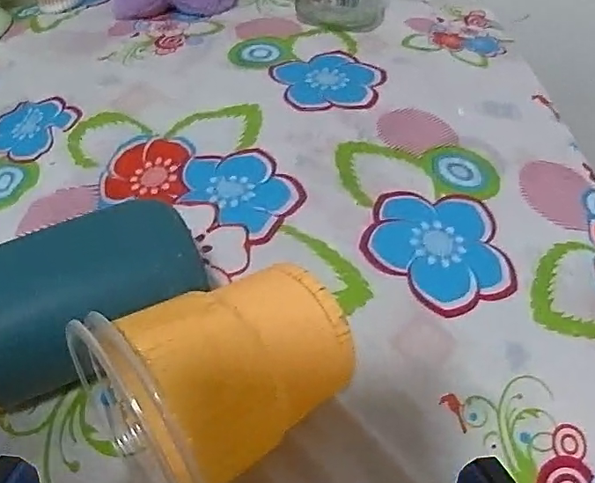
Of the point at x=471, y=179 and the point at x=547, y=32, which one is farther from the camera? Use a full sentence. Between the point at x=547, y=32 and the point at x=471, y=179, the one lying at greater depth is the point at x=547, y=32.
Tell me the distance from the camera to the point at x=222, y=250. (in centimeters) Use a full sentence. Along the camera's viewing axis, the point at x=222, y=250 is 26.6 centimetres out.
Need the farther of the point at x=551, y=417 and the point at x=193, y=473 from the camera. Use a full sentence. Of the point at x=551, y=417 and the point at x=193, y=473, the more distant from the viewpoint is the point at x=551, y=417.
